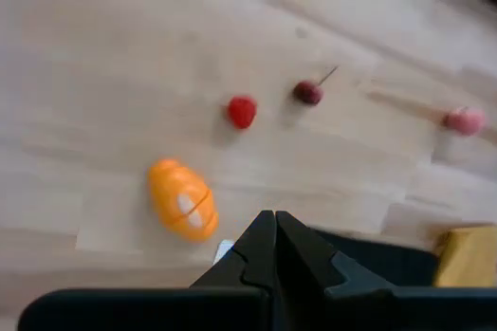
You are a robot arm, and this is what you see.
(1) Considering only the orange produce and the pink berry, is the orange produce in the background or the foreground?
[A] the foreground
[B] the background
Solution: A
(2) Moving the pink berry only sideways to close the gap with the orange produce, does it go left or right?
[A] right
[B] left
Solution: B
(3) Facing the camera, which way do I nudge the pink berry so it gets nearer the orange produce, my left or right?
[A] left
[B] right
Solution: B
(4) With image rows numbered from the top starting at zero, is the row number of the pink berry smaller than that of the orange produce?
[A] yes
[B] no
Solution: A
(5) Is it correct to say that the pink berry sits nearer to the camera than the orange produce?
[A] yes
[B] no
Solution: B
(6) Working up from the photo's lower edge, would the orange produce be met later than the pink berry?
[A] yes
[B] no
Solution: B
